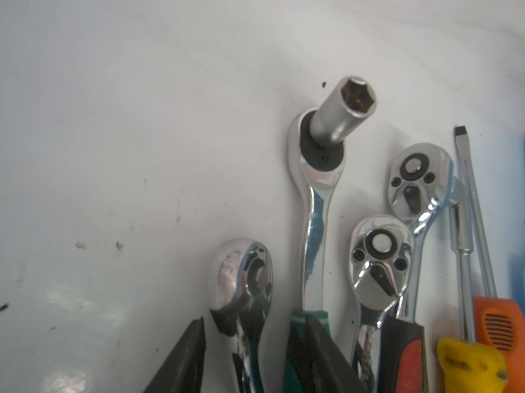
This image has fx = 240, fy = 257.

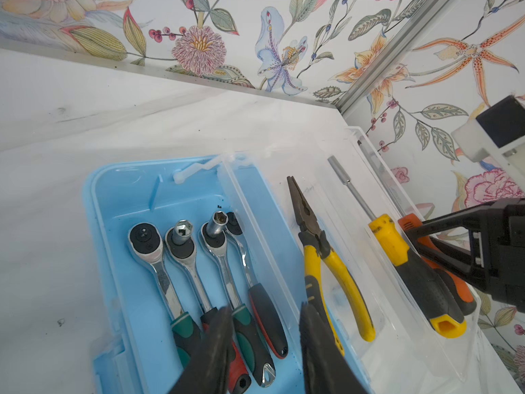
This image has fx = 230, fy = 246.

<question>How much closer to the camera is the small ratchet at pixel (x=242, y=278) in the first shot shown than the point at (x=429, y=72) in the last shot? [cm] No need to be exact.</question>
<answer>44 centimetres</answer>
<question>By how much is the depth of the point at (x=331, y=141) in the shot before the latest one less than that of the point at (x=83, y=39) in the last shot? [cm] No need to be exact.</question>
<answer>20 centimetres</answer>
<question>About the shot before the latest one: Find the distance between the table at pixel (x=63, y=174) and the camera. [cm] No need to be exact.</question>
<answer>9 centimetres</answer>
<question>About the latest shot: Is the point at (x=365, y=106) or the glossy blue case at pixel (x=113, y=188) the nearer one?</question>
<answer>the glossy blue case at pixel (x=113, y=188)</answer>
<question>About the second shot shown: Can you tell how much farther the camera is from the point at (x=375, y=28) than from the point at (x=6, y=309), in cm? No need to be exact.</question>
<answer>34 centimetres</answer>
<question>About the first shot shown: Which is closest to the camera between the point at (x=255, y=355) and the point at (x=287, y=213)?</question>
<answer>the point at (x=255, y=355)</answer>
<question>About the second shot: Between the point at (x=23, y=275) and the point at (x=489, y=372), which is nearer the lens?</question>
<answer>the point at (x=23, y=275)</answer>
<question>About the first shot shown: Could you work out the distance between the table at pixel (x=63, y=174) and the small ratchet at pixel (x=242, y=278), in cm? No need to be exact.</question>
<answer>8 centimetres</answer>
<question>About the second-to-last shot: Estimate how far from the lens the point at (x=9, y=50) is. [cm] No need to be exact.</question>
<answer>9 centimetres</answer>
